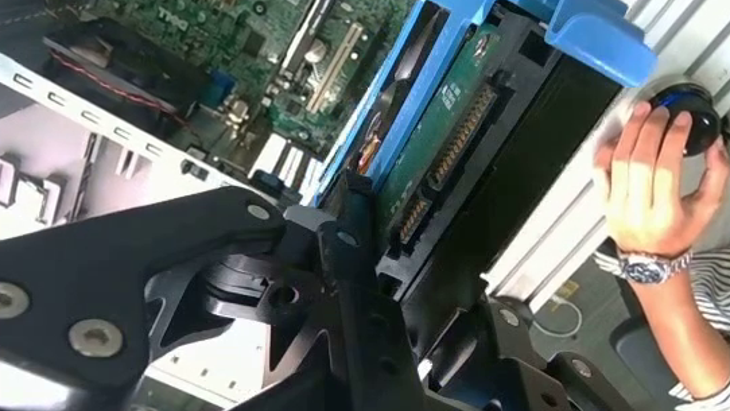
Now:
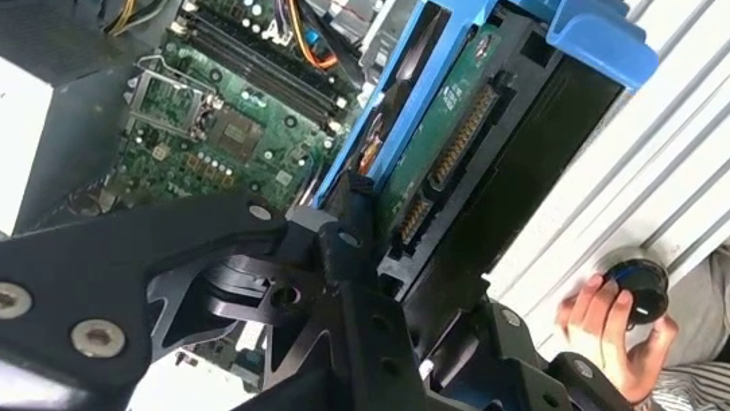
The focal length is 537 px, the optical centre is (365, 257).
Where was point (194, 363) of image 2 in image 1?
[204, 175]
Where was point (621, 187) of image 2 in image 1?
[667, 0]
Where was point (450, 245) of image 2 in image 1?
moved
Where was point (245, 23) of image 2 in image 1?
out of view
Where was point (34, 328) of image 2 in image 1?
on the gripper
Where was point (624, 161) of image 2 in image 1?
out of view
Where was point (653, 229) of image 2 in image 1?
[700, 52]
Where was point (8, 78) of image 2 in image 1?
out of view
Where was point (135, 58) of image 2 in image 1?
out of view
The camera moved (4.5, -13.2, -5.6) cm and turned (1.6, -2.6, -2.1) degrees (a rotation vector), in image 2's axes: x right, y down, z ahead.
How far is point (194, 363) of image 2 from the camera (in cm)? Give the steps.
Match in image 1: (204, 175)
Lens distortion: small
With the camera's turn undone = (204, 175) rotated by (-1.6, 2.6, 2.1) degrees = (234, 186)
Shift in y = 186 - 363 = -177 px
Pixels from centre = 186 - 257 = -71 px
Depth = (focal length * move down - pixels from centre * move ahead) / shift = (537 * (-13.2) - (-71) * (-5.6)) / (-177) = (-7088.4 - 397.6) / (-177) = -7486 / (-177) = 42.3 cm
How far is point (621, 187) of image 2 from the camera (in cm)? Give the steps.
Match in image 1: (667, 0)
Lens distortion: small
With the camera's turn undone = (667, 0) rotated by (-1.6, 2.6, 2.1) degrees = (705, 23)
Shift in y = 23 - 187 = -164 px
Pixels from centre = 23 - 257 = -234 px
Depth = (focal length * move down - pixels from centre * move ahead) / shift = (537 * (-13.2) - (-234) * (-5.6)) / (-164) = (-7088.4 - 1310.4) / (-164) = -8398.8 / (-164) = 51.2 cm
